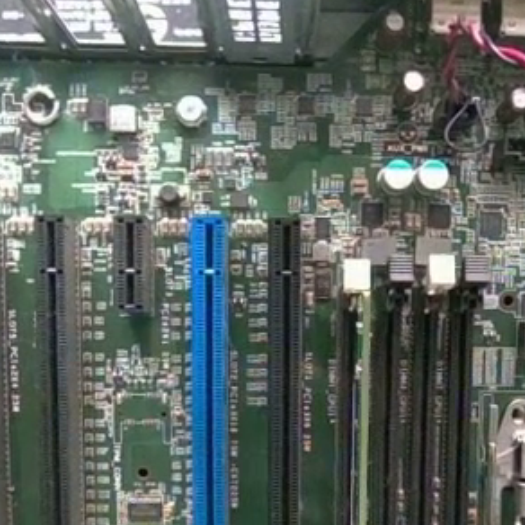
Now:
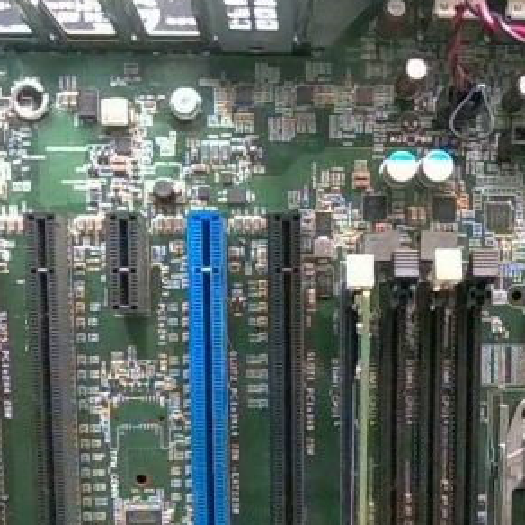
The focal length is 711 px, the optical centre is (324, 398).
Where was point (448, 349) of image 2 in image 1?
[441, 351]
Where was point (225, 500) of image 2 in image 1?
[224, 494]
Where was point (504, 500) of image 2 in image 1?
[493, 498]
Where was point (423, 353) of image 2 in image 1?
[417, 354]
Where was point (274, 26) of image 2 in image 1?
[277, 38]
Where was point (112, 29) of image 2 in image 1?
[121, 39]
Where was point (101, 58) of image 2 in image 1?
[110, 67]
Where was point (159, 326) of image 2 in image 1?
[162, 325]
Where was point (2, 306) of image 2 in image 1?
[12, 304]
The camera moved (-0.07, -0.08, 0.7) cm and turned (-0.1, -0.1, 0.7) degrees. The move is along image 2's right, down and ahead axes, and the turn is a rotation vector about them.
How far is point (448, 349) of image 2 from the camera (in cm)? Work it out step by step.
Same point in image 1: (441, 351)
Lens distortion: small
With the camera's turn undone = (441, 351) rotated by (0.1, 0.1, -0.7) degrees = (442, 348)
Disparity in x = 442 - 448 = -6 px, too small to triangulate
Depth by eye ≈ 19.3 cm
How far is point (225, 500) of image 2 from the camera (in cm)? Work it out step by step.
Same point in image 1: (224, 494)
Lens distortion: small
With the camera's turn undone = (224, 494) rotated by (0.1, 0.1, -0.7) degrees = (226, 494)
Disparity in y = 494 - 500 = -6 px, too small to triangulate
Depth by eye ≈ 18.9 cm
